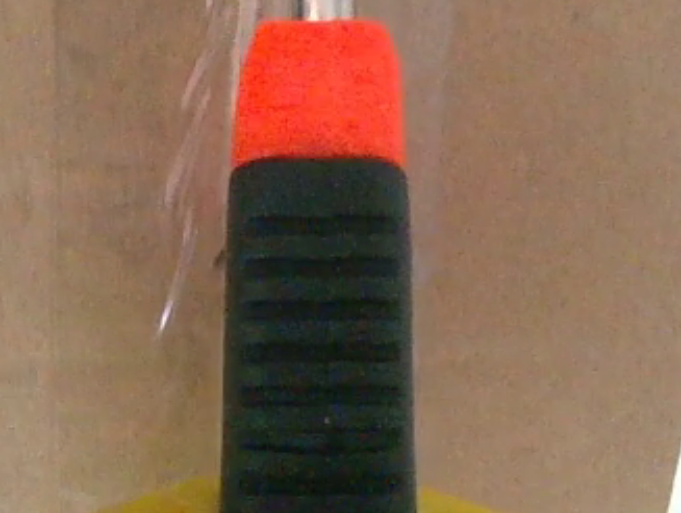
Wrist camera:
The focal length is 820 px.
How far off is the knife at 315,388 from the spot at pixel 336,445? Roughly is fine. 4 millimeters
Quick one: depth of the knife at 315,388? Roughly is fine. 58 millimeters
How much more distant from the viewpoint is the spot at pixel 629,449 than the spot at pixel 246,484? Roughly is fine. 83 millimeters
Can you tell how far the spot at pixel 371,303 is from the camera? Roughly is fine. 60 millimeters
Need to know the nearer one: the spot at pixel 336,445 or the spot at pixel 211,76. the spot at pixel 336,445
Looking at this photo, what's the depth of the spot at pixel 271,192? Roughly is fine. 60 millimeters
